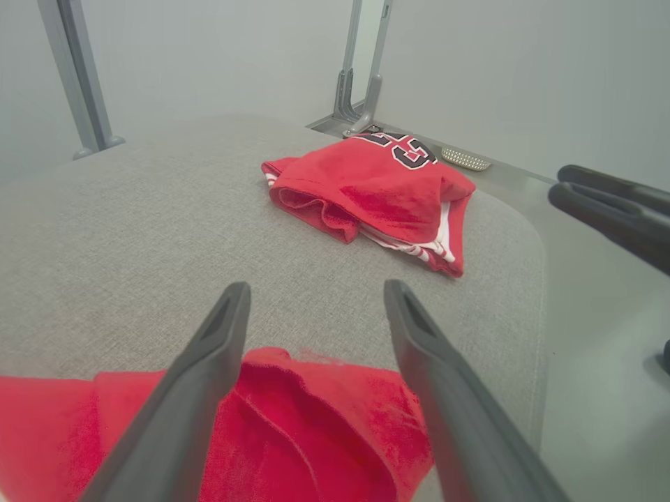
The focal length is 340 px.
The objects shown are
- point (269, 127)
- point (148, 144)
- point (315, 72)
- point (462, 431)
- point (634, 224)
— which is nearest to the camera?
point (462, 431)

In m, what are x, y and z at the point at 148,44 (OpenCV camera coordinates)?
(-0.357, -0.397, 0.643)

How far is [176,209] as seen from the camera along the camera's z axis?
28.0 centimetres

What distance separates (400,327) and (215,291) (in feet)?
0.533

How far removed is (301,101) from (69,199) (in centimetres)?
101.9

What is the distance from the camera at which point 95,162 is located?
322mm

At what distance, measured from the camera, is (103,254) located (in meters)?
0.226

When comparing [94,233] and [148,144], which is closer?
[94,233]

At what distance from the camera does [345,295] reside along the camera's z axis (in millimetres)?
244

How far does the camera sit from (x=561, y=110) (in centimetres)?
91.8

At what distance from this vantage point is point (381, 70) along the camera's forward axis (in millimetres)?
1139

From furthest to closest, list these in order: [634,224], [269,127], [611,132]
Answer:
1. [611,132]
2. [269,127]
3. [634,224]

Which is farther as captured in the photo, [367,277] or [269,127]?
[269,127]

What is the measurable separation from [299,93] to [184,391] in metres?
1.211

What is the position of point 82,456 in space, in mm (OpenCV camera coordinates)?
(-95, 77, 117)

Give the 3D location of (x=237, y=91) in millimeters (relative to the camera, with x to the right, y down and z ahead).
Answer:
(-257, -420, 902)

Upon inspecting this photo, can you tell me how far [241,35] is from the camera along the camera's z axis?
83.4 centimetres

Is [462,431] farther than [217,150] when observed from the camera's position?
No

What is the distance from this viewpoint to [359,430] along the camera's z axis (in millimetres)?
138

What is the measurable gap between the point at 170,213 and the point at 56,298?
0.107m

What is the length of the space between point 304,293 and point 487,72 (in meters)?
1.014

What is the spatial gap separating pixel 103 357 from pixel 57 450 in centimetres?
6.1

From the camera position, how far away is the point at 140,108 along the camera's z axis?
2.244 feet
